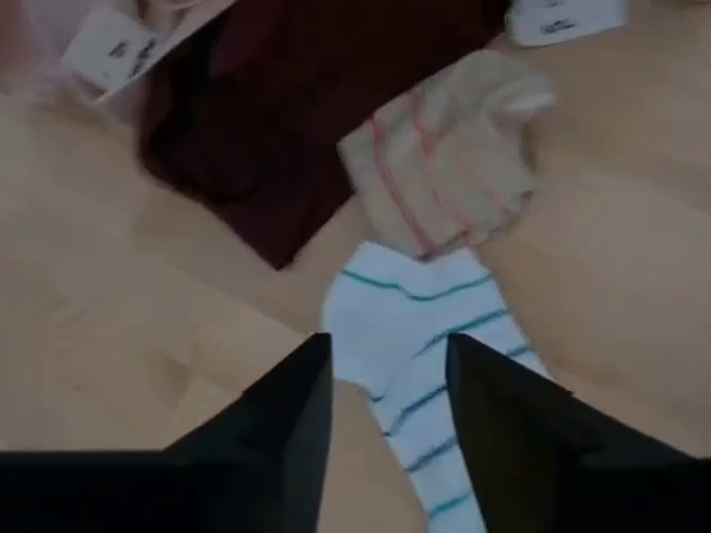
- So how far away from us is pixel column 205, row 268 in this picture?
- 0.244 m
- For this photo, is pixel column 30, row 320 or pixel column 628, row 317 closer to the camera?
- pixel column 628, row 317
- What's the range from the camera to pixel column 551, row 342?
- 0.219 m
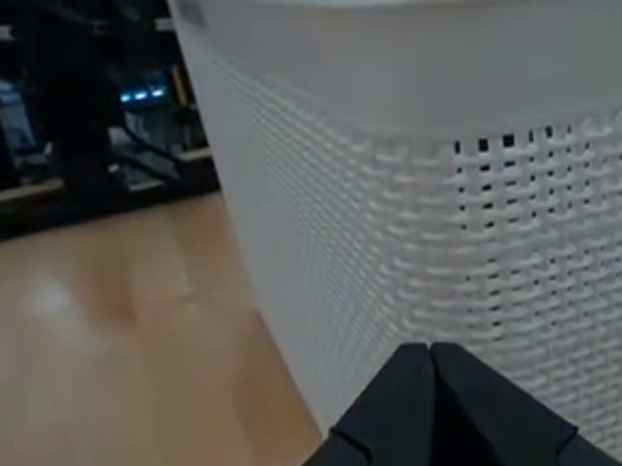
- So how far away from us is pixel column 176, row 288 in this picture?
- 0.548 m
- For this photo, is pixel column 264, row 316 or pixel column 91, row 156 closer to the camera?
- pixel column 264, row 316
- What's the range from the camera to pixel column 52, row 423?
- 0.403 m
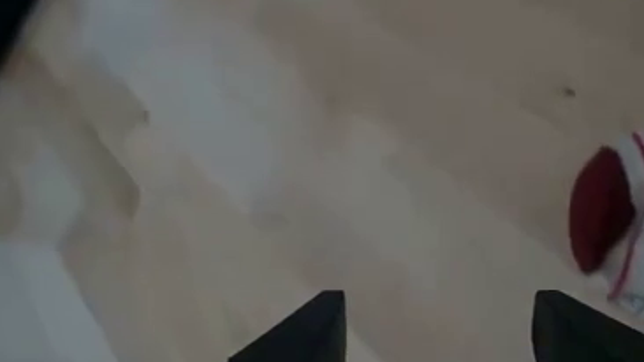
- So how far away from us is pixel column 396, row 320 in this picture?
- 0.259 m
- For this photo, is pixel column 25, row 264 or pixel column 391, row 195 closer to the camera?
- pixel column 391, row 195
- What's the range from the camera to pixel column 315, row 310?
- 0.094 m
